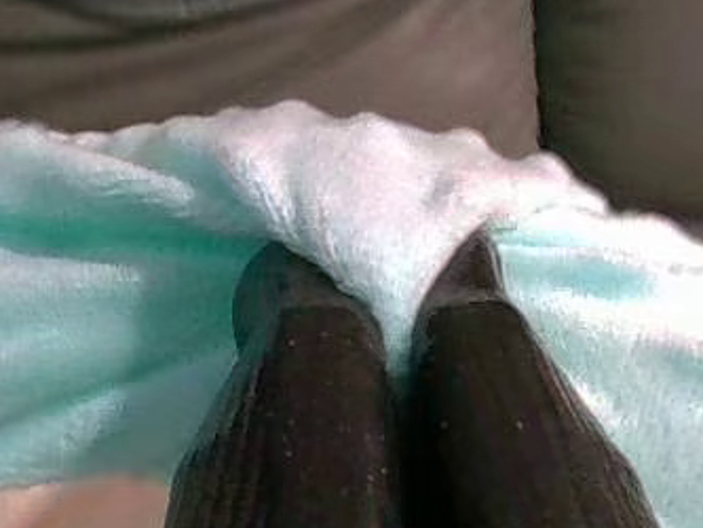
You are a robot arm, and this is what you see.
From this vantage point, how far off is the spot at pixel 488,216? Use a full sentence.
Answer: The spot at pixel 488,216 is at a depth of 0.102 m.
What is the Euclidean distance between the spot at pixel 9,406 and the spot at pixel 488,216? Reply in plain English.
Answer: Straight-line distance, the spot at pixel 9,406 to the spot at pixel 488,216: 0.064 m.
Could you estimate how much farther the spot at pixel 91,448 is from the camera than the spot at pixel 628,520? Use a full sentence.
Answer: Relative to the spot at pixel 628,520, the spot at pixel 91,448 is further back by 0.041 m.
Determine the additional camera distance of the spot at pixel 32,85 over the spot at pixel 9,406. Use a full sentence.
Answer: The additional distance from the camera to the spot at pixel 32,85, beyond the spot at pixel 9,406, is 0.393 m.
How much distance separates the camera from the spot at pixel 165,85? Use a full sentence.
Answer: Along the camera's viewing axis, the spot at pixel 165,85 is 0.505 m out.
